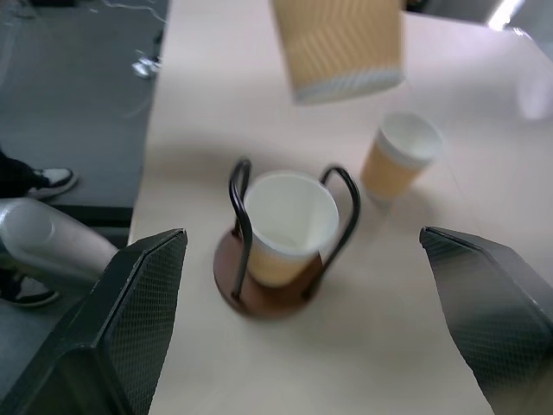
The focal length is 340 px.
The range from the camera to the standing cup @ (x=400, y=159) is 346 mm.
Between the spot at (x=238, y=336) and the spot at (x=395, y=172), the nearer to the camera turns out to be the spot at (x=238, y=336).
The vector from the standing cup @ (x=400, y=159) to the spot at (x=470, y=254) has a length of 285 mm.
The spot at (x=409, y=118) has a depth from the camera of 368 mm.
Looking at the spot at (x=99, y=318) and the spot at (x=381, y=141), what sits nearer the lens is the spot at (x=99, y=318).
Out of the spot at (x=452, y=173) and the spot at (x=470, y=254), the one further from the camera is the spot at (x=452, y=173).
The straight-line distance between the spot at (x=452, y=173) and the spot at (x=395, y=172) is 142 mm.
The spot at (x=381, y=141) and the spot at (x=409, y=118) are 50 mm apart.
